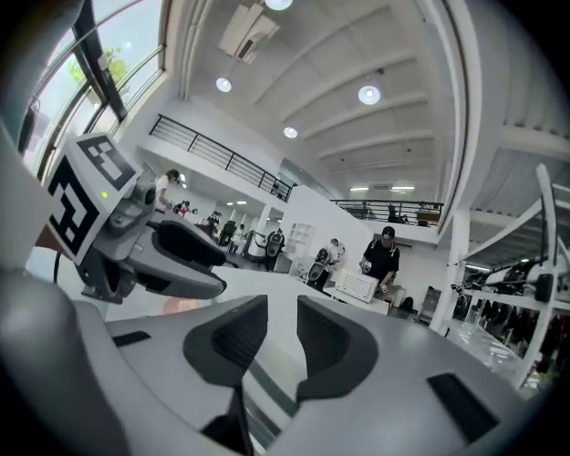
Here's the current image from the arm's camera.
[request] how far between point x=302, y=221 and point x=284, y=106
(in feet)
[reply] 14.4 feet.
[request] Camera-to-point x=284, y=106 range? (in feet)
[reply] 13.6 feet.
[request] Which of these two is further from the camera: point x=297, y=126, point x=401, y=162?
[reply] Point x=297, y=126.
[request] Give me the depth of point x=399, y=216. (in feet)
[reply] 12.6 feet.
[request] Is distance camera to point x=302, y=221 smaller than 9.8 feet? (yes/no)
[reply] No.
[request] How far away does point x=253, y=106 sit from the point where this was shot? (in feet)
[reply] 14.6 feet.
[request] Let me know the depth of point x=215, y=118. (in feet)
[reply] 13.1 feet.
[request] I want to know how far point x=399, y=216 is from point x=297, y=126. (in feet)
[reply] 17.0 feet.
